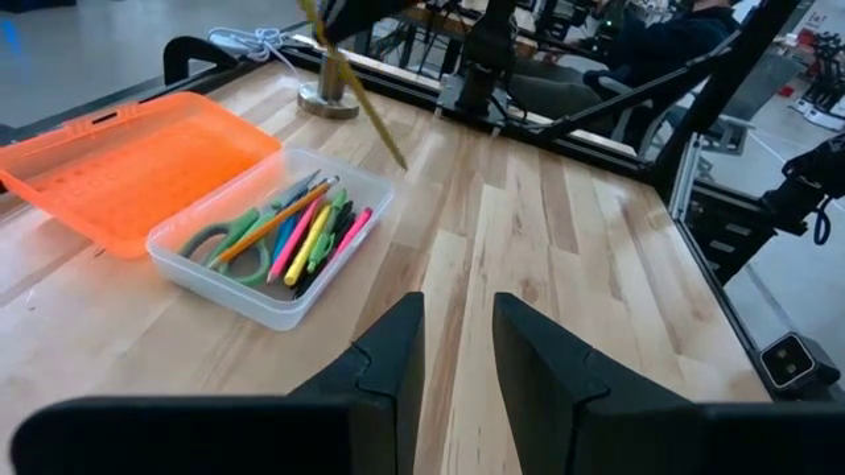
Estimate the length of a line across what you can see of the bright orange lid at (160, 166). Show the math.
Real size ≈ 21.4 cm
Opposite edges: (47, 210), (258, 129)
Size in the image = sqrt((258 - 47)^2 + (210 - 129)^2) = 226 px
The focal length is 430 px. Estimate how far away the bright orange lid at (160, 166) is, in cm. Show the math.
Distance from the camera = focal length * real size / size in the image = 430 * 21.4 / 226 = 40.7 cm
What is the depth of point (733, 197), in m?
0.791
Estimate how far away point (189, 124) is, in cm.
47.9
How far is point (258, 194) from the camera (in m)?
0.433
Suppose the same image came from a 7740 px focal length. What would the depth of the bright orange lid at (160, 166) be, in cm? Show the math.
Distance from the camera = focal length * real size / size in the image = 7740 * 21.4 / 226 = 732.9 cm
